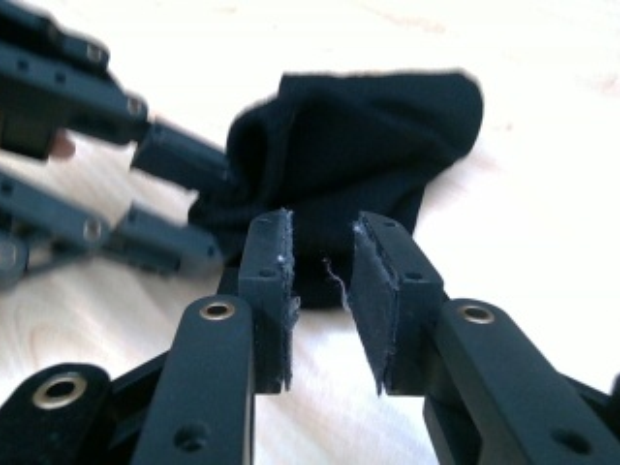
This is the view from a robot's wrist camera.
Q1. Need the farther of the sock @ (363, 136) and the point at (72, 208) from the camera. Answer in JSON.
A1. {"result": "sock @ (363, 136)"}

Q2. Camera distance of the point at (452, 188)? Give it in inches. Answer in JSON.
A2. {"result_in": 7.9}

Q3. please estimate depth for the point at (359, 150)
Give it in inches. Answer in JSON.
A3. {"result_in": 6.1}

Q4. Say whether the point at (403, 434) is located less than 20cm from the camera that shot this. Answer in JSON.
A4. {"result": true}

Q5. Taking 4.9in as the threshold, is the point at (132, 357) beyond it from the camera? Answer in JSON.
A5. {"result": true}

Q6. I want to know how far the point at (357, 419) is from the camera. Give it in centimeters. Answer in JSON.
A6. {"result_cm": 14.3}

